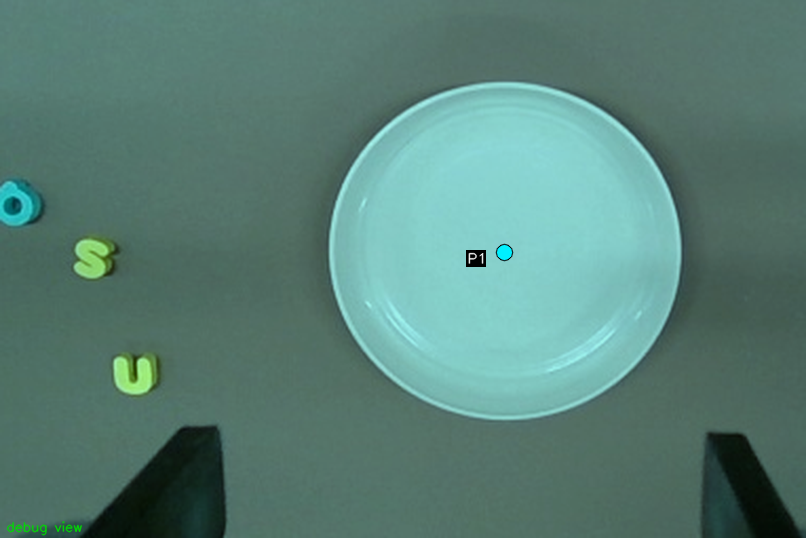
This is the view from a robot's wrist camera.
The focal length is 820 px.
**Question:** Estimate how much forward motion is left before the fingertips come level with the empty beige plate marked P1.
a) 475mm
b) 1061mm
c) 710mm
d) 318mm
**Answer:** d)

